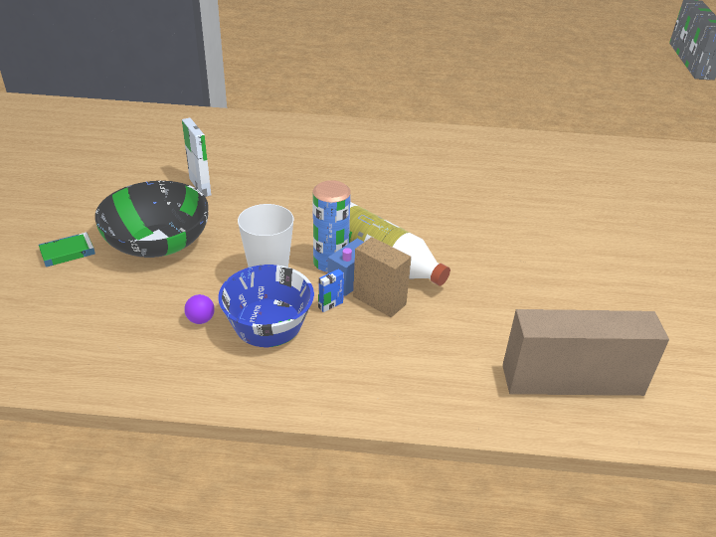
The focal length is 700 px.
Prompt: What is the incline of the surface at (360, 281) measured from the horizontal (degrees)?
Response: About 90 degrees.

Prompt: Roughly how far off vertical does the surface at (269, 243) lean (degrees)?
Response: About 7 degrees.

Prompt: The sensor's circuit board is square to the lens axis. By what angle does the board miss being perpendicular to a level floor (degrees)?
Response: About 39 degrees.

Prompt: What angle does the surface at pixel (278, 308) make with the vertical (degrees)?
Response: About 90 degrees.

